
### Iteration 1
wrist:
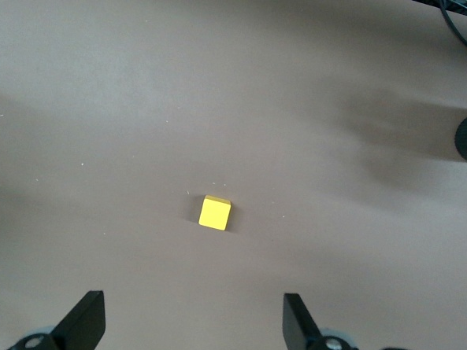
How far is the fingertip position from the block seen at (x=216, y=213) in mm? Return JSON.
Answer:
{"value_mm": 391}

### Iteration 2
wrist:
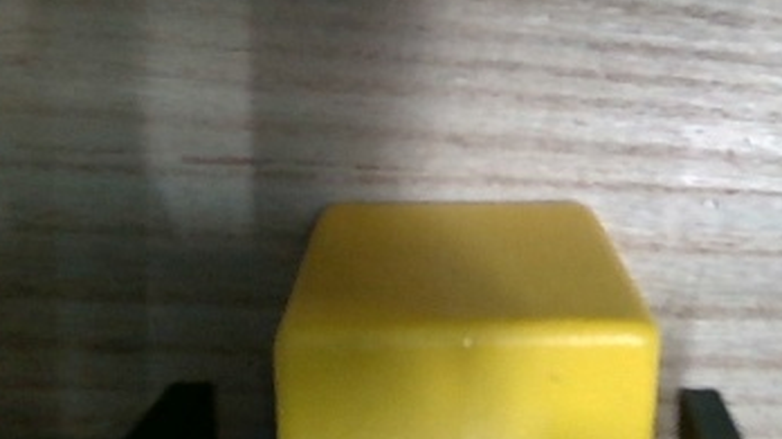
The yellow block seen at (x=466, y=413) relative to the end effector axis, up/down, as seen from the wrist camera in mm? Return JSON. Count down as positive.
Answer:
{"down_mm": -24}
